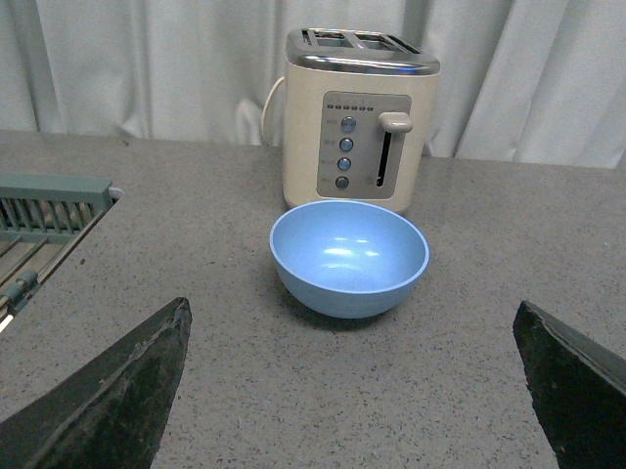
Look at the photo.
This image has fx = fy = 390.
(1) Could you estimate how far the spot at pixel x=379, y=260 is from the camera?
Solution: 39.4 cm
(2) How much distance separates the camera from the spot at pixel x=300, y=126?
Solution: 40.2 cm
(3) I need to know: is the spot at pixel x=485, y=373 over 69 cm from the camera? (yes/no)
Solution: no
